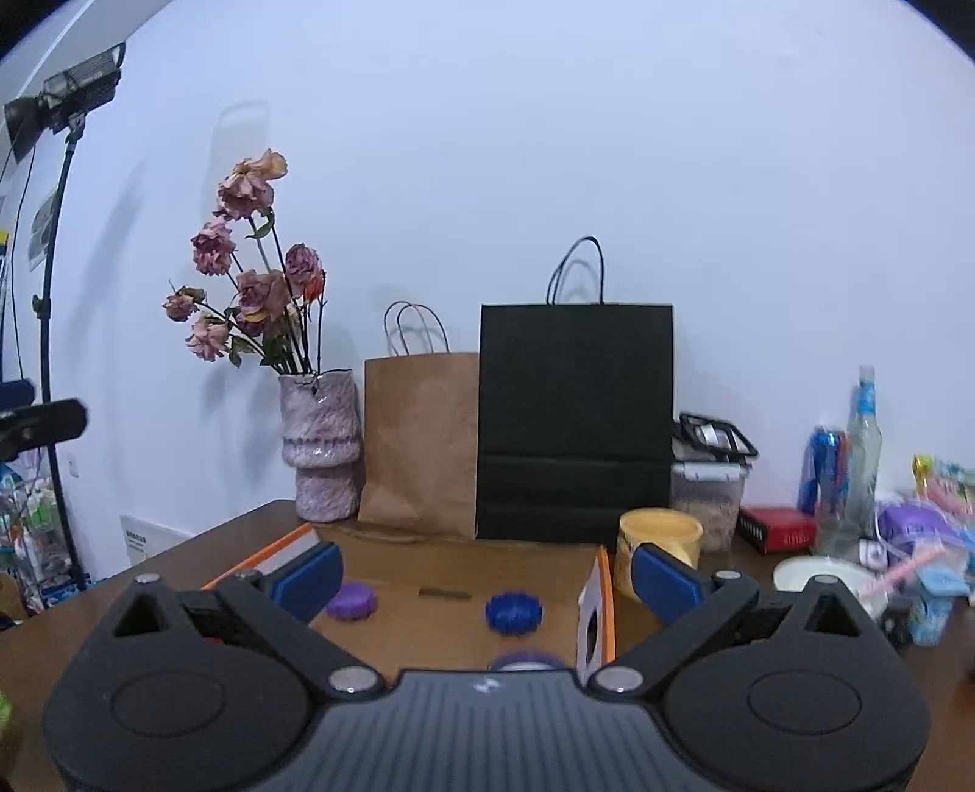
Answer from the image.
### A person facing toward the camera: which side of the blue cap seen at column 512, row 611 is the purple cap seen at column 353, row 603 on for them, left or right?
right

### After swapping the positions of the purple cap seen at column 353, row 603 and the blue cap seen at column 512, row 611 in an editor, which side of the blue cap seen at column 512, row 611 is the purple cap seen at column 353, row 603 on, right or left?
right

